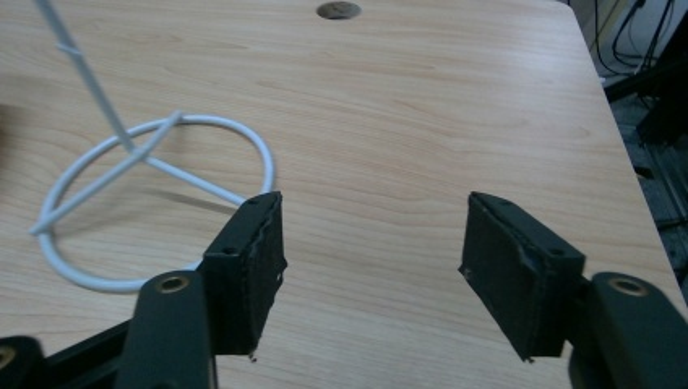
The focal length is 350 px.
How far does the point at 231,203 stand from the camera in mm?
209

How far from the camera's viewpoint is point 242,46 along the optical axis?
0.336m

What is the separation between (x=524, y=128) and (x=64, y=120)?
341 mm

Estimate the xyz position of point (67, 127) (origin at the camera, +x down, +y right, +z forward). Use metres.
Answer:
(-0.050, -0.204, 0.259)

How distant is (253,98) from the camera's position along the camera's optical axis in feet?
0.917

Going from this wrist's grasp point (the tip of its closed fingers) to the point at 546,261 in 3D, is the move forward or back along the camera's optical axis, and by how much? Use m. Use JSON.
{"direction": "back", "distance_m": 0.043}

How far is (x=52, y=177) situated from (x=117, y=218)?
0.065m

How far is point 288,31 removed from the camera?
1.164 feet

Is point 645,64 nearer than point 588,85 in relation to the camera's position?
No

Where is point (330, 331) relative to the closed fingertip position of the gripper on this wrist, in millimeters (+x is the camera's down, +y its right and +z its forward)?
(56, -15, 47)

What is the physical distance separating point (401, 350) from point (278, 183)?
0.390ft

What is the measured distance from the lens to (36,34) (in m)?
0.359

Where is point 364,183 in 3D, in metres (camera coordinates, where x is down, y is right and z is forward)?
(-0.006, 0.013, 0.218)

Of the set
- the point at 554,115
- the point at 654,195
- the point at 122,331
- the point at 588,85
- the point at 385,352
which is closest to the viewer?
the point at 122,331

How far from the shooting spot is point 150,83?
0.972 ft

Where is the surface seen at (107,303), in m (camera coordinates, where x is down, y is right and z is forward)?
(0.053, -0.114, 0.169)

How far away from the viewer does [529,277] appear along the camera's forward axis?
73mm

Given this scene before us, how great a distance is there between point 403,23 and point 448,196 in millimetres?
234

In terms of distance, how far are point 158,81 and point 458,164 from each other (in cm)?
25.3

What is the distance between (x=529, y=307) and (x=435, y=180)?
15.0cm

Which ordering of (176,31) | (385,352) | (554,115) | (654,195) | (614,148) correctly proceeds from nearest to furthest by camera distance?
(385,352), (614,148), (554,115), (176,31), (654,195)

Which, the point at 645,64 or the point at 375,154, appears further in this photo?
the point at 645,64

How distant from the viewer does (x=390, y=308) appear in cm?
16.5

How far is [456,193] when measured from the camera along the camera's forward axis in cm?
21.1

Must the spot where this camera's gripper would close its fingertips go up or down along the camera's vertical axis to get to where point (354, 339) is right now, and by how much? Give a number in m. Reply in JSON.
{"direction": "down", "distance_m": 0.058}

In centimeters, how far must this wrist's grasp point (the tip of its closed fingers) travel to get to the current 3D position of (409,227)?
8.8

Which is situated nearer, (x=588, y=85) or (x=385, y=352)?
(x=385, y=352)
